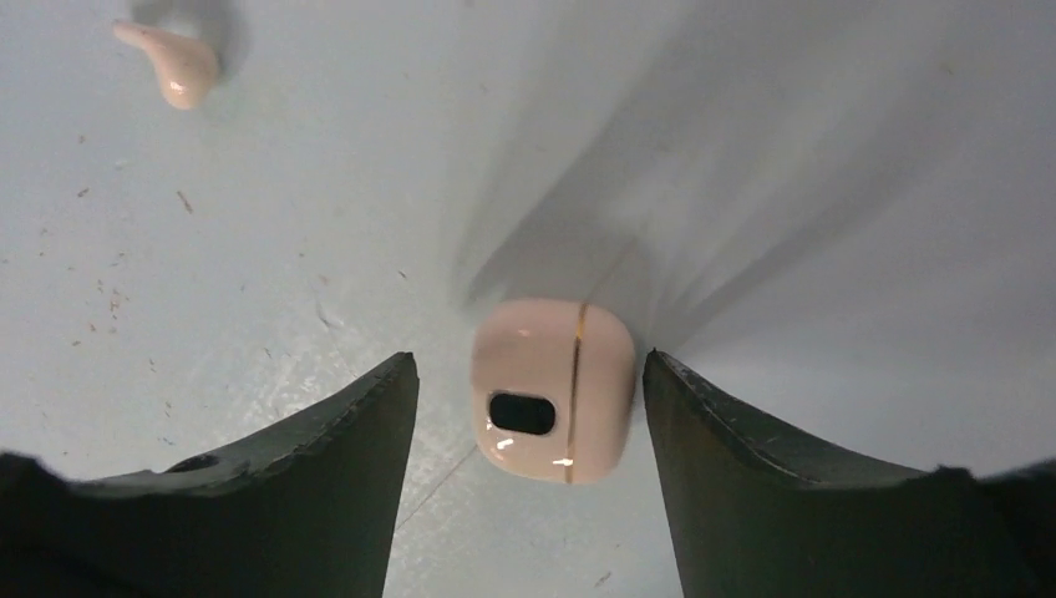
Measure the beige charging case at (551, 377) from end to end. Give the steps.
True span: about 4.8 cm
Opposite edges: (540, 478), (561, 301)
Span in pixels = sqrt((561 - 540)^2 + (478 - 301)^2) = 178 px
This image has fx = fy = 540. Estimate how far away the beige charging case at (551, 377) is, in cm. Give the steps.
Distance from the camera = focal length * true span / span in pixels = 540 * 4.8 / 178 = 14.6 cm
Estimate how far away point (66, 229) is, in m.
0.178
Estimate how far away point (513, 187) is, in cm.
14.2
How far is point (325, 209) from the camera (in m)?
0.156
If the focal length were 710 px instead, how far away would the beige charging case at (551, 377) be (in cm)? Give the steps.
Distance from the camera = focal length * true span / span in pixels = 710 * 4.8 / 178 = 19.1 cm
